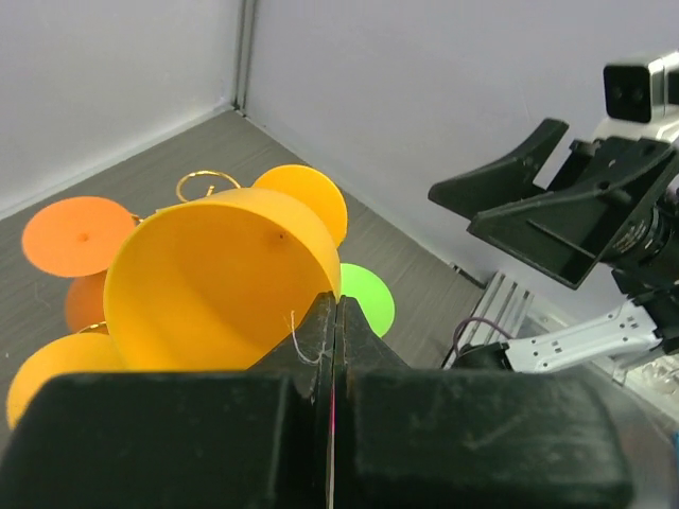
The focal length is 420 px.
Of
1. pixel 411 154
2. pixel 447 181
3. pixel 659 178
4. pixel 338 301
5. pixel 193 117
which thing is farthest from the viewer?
pixel 193 117

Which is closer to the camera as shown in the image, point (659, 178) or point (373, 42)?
point (659, 178)

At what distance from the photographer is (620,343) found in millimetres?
548

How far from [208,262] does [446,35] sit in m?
0.650

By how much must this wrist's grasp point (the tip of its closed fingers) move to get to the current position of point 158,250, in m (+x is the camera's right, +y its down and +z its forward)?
(-0.065, -0.019, 0.005)

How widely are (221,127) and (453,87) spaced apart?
0.508 m

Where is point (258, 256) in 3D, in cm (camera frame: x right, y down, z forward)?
(-3.6, 0.0, 18.2)

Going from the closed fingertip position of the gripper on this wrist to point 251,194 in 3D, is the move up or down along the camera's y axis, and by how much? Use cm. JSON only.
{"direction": "up", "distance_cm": 4.0}

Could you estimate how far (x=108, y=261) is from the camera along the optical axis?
304 mm

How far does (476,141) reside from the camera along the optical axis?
0.740 m

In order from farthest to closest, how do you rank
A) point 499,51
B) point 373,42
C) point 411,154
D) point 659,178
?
point 411,154, point 373,42, point 499,51, point 659,178

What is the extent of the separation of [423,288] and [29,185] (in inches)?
28.43

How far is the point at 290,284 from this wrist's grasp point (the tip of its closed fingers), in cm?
3.8

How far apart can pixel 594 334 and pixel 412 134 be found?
1.539 feet

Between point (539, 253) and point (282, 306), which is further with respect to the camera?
point (539, 253)

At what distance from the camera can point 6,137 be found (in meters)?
0.618

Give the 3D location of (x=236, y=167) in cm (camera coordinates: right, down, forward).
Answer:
(-21.6, -18.6, 86.4)

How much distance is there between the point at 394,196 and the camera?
0.914m

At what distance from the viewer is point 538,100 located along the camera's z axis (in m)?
0.646

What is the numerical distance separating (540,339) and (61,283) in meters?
0.713

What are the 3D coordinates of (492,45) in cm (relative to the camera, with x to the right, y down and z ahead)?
(23.7, -32.7, 63.8)

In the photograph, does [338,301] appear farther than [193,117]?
No

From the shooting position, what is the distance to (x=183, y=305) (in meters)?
0.173

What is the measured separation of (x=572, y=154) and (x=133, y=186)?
72.2cm

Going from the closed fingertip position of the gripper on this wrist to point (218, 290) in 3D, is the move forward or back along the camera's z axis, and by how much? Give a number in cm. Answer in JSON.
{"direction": "forward", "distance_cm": 3.1}

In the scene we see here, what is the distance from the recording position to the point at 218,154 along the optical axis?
2.864 feet

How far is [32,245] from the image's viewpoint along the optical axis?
0.967ft
